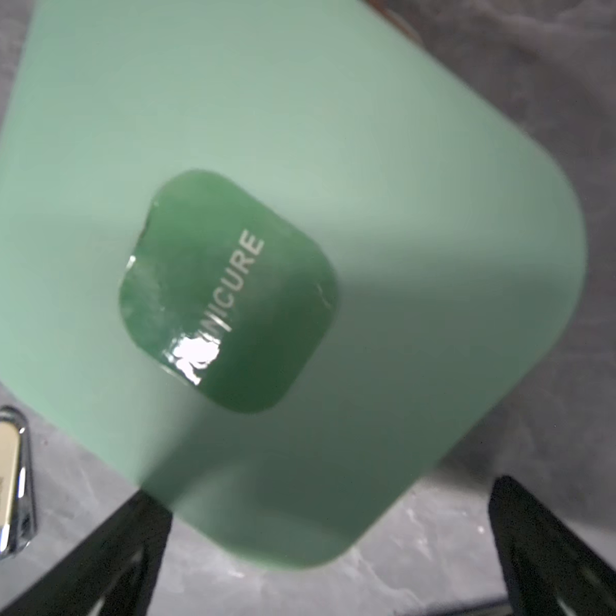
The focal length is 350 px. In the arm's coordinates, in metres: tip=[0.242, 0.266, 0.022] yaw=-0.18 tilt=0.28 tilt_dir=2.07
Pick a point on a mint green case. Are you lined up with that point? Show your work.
Mint green case: at (280, 95)
Going straight down, the gripper lands at: (322, 466)
Offset right in the image: about -0.003 m
Offset up in the image: about 0.087 m
Image right, in the arm's axes = (cos(yaw), sin(yaw)) = (cos(-0.18), sin(-0.18)) = (0.984, -0.179)
Image up, in the arm's axes = (-sin(yaw), cos(yaw)) = (0.179, 0.984)
Move = offset right * image right + offset up * image up = -0.003 * (0.984, -0.179) + 0.087 * (0.179, 0.984) = (0.013, 0.086) m
New position = tip + move = (0.242, 0.266) + (0.013, 0.086) = (0.255, 0.352) m
Distance to move = sqrt(0.013^2 + 0.086^2) = 0.087 m
Lined up (within 0.02 m)? 0.087 >= 0.02, so no
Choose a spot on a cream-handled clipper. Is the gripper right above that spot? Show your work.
Cream-handled clipper: at (5, 535)
Going straight down, the gripper lands at: (322, 466)
Offset right in the image: about -0.117 m
Offset up in the image: about -0.039 m
Image right, in the arm's axes = (cos(yaw), sin(yaw)) = (cos(-0.18), sin(-0.18)) = (0.984, -0.179)
Image up, in the arm's axes = (-sin(yaw), cos(yaw)) = (0.179, 0.984)
Move = offset right * image right + offset up * image up = -0.117 * (0.984, -0.179) + (-0.039) * (0.179, 0.984) = (-0.122, -0.017) m
New position = tip + move = (0.242, 0.266) + (-0.122, -0.017) = (0.120, 0.249) m
Distance to move = sqrt((-0.122)^2 + (-0.017)^2) = 0.123 m
Lined up (within 0.02 m)? 0.123 >= 0.02, so no
